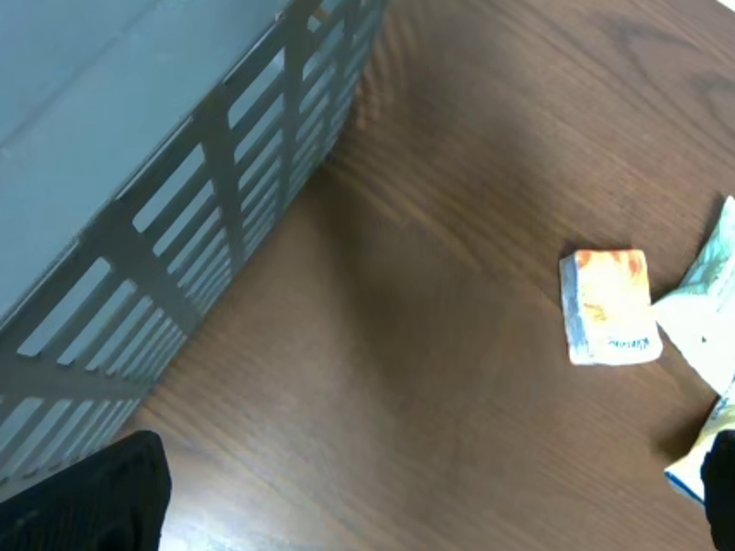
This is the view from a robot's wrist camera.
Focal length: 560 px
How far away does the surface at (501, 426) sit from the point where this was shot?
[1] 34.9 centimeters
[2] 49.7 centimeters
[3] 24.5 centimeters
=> [1] 34.9 centimeters
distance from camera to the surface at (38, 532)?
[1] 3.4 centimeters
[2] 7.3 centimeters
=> [2] 7.3 centimeters
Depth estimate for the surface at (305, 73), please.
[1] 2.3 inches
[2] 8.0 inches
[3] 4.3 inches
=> [2] 8.0 inches
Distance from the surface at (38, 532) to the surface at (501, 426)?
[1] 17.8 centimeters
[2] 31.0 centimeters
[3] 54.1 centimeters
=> [2] 31.0 centimeters
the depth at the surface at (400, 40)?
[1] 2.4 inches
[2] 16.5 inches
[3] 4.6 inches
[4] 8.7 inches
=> [2] 16.5 inches
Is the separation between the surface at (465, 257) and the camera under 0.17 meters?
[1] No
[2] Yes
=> [1] No
